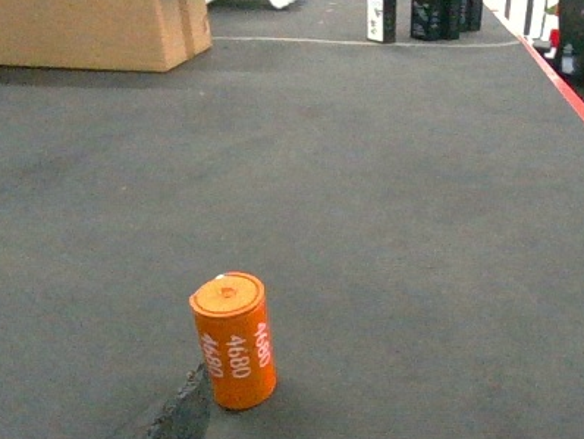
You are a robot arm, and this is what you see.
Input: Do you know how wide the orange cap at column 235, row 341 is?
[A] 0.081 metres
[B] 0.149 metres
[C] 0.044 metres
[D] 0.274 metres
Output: [C] 0.044 metres
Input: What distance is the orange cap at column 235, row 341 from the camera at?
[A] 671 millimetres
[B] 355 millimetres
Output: [B] 355 millimetres
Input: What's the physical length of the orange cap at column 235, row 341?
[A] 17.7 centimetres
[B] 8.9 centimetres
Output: [B] 8.9 centimetres
